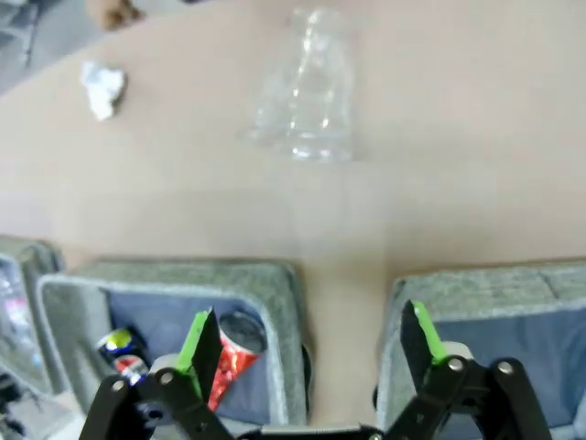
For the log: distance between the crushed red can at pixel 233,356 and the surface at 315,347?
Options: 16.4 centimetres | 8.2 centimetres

8.2 centimetres

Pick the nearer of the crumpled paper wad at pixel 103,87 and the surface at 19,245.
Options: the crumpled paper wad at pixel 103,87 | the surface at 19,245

the crumpled paper wad at pixel 103,87

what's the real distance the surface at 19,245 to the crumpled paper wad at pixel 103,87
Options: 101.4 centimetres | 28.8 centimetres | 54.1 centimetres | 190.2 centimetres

28.8 centimetres

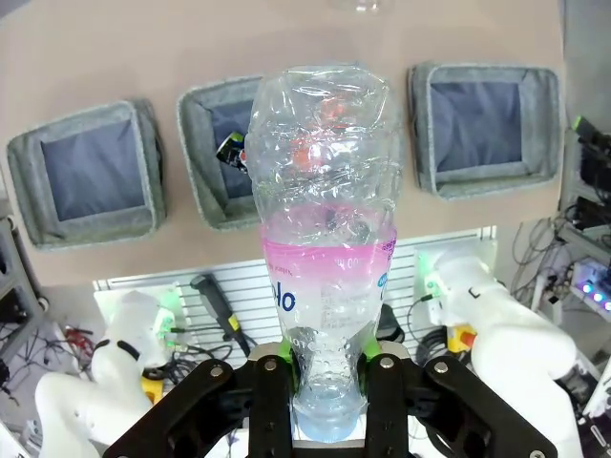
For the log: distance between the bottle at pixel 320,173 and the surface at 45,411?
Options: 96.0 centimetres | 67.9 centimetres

67.9 centimetres

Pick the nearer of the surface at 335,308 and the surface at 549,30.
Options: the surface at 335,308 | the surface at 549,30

the surface at 335,308

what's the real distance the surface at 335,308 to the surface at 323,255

1.7 centimetres.

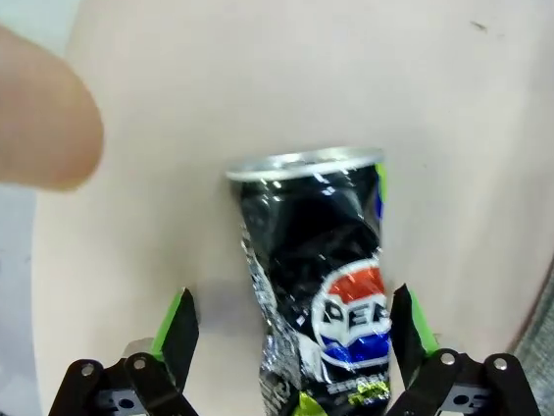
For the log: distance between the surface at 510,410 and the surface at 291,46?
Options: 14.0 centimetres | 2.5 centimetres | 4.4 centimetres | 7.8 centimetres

14.0 centimetres

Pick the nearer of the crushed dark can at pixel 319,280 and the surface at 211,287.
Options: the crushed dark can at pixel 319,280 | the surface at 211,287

the crushed dark can at pixel 319,280

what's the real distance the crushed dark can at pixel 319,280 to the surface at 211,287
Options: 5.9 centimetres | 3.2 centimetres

5.9 centimetres

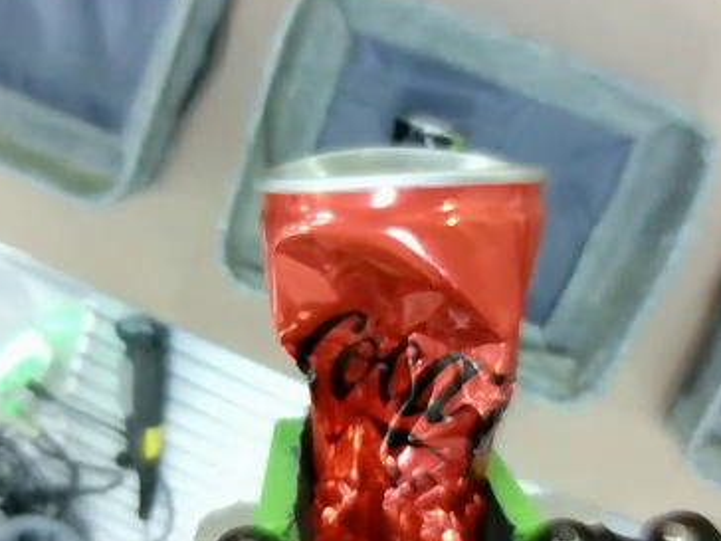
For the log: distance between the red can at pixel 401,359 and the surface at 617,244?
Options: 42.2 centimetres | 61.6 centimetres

42.2 centimetres

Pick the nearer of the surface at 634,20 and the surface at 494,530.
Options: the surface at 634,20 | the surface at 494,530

the surface at 494,530

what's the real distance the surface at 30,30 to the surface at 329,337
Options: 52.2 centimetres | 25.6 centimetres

52.2 centimetres

